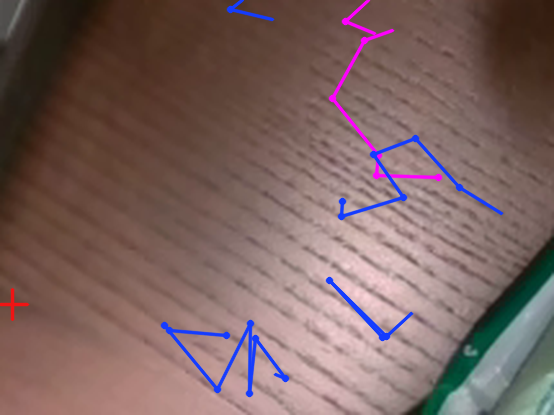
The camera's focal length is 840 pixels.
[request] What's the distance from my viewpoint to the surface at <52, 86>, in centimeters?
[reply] 22
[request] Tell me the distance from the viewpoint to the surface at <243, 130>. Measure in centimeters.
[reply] 21
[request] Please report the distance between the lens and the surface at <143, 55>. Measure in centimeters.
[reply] 21
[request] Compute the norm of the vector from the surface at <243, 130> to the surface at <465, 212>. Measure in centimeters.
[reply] 6
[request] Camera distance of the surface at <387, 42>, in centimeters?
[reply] 19
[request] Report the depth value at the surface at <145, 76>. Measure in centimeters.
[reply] 21
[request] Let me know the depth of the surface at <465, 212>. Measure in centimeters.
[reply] 19
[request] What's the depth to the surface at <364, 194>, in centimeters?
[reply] 20
